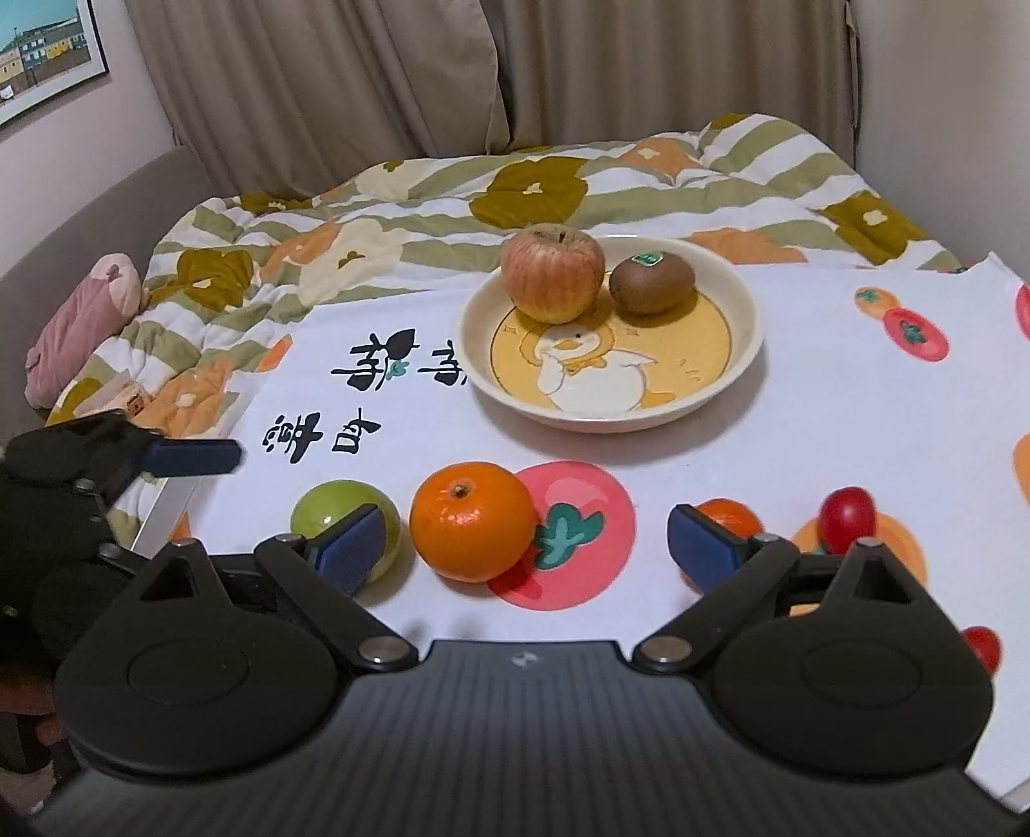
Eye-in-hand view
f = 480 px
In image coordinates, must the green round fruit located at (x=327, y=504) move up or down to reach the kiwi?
Up.
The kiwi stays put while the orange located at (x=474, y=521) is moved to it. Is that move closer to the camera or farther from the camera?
Farther.
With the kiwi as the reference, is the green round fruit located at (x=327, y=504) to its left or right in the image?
Left.
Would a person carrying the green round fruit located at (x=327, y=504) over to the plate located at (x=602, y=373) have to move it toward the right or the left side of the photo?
Right.
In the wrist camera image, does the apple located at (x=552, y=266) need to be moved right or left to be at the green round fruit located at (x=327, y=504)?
Left.
